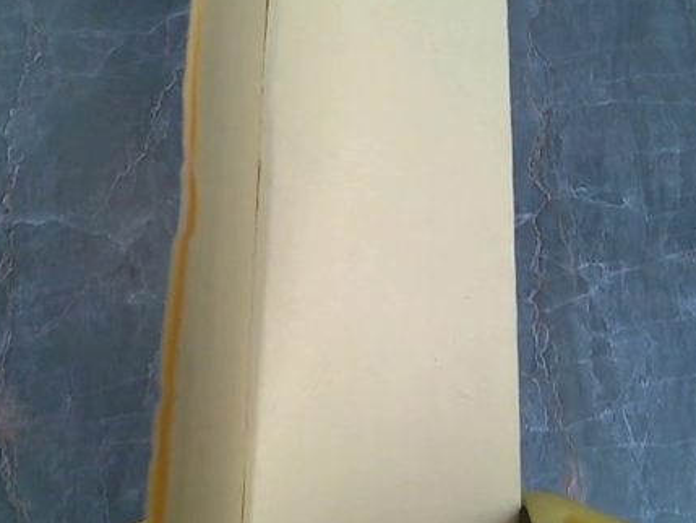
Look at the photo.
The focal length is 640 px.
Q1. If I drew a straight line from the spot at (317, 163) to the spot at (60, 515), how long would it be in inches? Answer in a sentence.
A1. A straight line from the spot at (317, 163) to the spot at (60, 515) would be 5.9 inches long.

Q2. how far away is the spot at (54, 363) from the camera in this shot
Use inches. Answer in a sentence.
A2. The distance from the camera to the spot at (54, 363) is 7.6 inches.

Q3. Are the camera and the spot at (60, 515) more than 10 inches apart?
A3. nope

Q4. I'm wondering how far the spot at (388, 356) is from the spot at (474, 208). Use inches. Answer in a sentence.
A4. Measured in 3D, the distance from the spot at (474, 208) to the spot at (388, 356) is 0.9 inches.

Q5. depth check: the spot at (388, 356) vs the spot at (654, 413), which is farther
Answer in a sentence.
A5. Between the spot at (654, 413) and the spot at (388, 356), the one that lies farther from the camera is the spot at (654, 413).

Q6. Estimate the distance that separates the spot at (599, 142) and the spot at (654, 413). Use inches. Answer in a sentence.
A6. As the crow flies, the spot at (599, 142) to the spot at (654, 413) is 3.3 inches.

